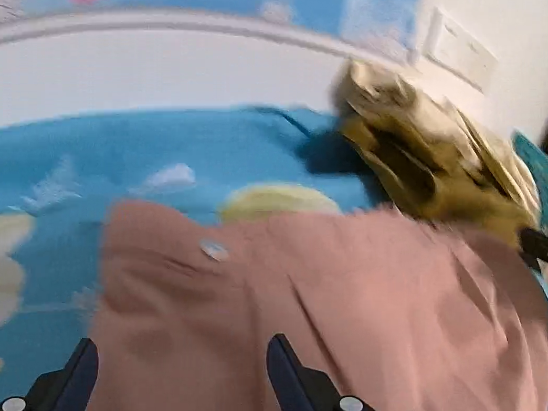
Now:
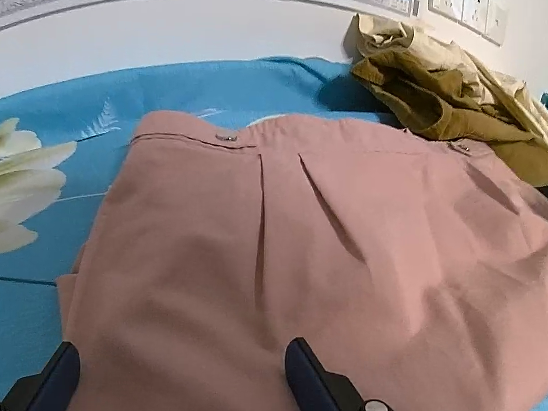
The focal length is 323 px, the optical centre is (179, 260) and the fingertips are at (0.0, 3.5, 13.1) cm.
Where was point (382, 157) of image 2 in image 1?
[372, 262]
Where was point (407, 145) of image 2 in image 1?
[397, 243]
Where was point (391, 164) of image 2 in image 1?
[380, 269]
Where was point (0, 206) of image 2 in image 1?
out of view
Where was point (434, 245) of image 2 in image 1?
[414, 364]
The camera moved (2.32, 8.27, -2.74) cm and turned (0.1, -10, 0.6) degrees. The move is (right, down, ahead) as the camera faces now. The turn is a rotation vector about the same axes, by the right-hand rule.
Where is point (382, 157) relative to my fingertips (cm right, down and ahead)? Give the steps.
Match in image 1: (372, 262)
Lens distortion: too large to triangulate
Depth by eye ≈ 20.0 cm
Right of the camera ≈ 15.3 cm
Down from the camera ≈ -7.8 cm
Offset = (right, down, depth) - fingertips = (15.3, -7.8, 20.0) - (0.0, 3.5, 13.1) = (15.3, -11.3, 6.9) cm
Is that point where the fingertips would close? no
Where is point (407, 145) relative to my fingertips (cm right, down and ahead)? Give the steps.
Match in image 1: (397, 243)
Lens distortion: too large to triangulate
Depth by eye ≈ 21.6 cm
Right of the camera ≈ 19.8 cm
Down from the camera ≈ -10.0 cm
Offset = (right, down, depth) - fingertips = (19.8, -10.0, 21.6) - (0.0, 3.5, 13.1) = (19.8, -13.5, 8.5) cm
Is that point where the fingertips would close? no
